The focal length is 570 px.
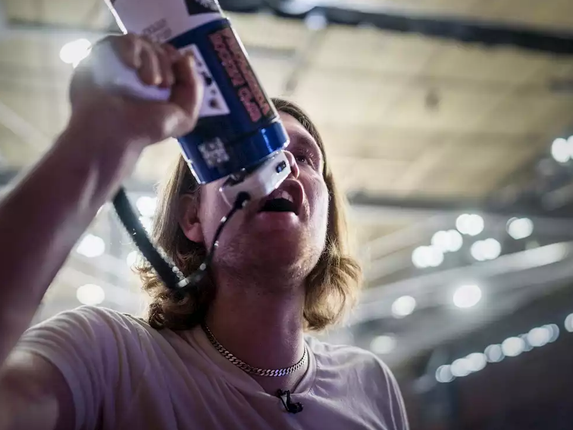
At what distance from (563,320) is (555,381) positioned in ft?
2.87

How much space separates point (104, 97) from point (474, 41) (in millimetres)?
2653

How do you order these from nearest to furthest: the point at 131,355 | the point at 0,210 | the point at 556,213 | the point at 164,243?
the point at 0,210
the point at 131,355
the point at 164,243
the point at 556,213

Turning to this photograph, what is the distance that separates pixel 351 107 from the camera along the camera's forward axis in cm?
470

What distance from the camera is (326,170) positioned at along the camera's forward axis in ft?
4.55

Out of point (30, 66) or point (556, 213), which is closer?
point (30, 66)

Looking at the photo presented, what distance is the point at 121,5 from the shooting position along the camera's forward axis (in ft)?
2.18

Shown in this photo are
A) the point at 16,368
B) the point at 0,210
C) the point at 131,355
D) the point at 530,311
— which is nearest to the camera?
the point at 0,210

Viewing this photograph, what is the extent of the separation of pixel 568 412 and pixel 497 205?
3.64 m

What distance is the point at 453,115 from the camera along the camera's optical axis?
4.87 metres

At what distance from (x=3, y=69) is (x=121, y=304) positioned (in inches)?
131

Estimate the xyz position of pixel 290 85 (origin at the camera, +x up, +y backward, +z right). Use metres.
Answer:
(0.98, -4.34, 0.03)

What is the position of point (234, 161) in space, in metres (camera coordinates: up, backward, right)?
(0.06, -0.69, -0.06)

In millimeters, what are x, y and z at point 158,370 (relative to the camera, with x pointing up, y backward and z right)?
(-228, -856, -188)

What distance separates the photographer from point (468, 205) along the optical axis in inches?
214

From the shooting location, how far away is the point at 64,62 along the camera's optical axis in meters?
4.00

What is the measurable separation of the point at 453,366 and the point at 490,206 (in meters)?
6.22

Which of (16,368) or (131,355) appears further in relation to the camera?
(131,355)

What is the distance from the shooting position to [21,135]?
505cm

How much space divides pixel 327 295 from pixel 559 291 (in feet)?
26.8

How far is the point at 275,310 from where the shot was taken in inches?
40.3

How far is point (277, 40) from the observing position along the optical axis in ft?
12.7

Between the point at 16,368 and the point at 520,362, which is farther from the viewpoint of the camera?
the point at 520,362
